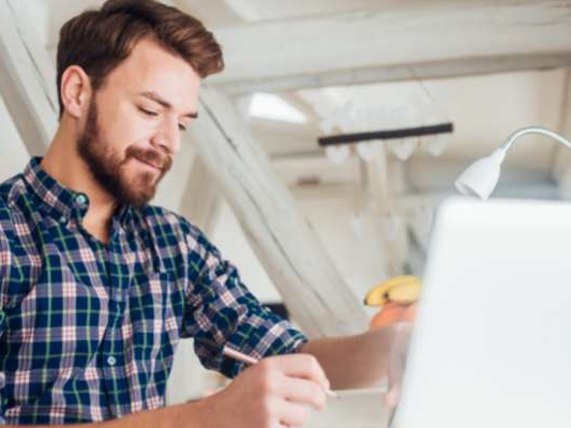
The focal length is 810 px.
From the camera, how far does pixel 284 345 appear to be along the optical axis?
5.00 feet

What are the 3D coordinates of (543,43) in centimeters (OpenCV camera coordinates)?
(76, -50, 236)

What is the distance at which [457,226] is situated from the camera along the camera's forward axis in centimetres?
56

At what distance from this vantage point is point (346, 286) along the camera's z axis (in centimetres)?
263

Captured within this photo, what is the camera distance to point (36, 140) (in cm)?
209

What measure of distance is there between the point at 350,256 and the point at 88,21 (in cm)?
693

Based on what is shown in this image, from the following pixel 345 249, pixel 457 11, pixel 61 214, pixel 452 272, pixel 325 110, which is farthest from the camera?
pixel 345 249

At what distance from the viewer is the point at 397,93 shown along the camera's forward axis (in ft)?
14.8

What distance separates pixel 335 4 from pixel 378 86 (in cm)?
125

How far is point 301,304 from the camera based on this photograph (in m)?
2.55

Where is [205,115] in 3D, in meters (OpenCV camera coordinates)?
(-0.25, -0.31, 2.54)

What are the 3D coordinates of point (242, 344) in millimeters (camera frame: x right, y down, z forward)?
(-80, 245, 1542)

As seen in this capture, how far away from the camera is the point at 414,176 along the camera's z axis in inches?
328

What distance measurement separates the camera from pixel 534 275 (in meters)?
0.63

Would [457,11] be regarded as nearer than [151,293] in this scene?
No

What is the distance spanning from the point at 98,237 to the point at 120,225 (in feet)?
0.15

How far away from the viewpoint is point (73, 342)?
1.27m

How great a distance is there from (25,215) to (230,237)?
4.88 metres

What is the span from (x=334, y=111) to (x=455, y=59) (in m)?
0.90

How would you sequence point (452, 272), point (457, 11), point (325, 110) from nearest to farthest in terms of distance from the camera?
point (452, 272), point (457, 11), point (325, 110)

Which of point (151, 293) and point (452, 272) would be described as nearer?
point (452, 272)

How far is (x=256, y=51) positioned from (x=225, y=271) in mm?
1126
